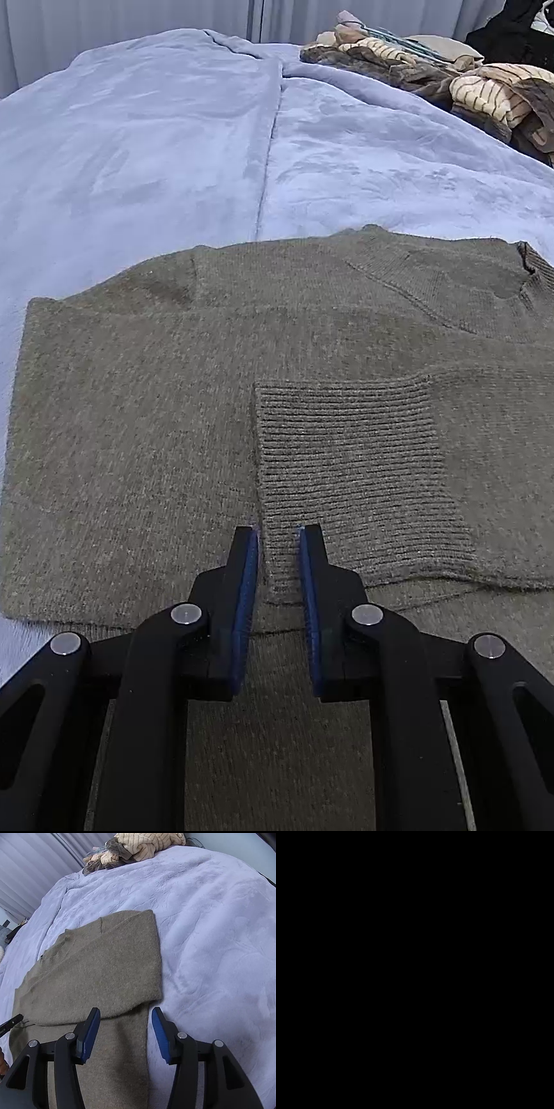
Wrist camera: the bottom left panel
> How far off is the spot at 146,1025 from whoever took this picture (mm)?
126 mm.
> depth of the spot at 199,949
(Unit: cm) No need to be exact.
14 cm.
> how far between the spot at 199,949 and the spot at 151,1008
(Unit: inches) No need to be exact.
3 in.
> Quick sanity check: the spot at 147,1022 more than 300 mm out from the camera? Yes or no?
No.
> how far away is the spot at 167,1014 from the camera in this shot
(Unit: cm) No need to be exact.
12 cm.
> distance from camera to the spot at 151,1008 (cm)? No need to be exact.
14 cm.
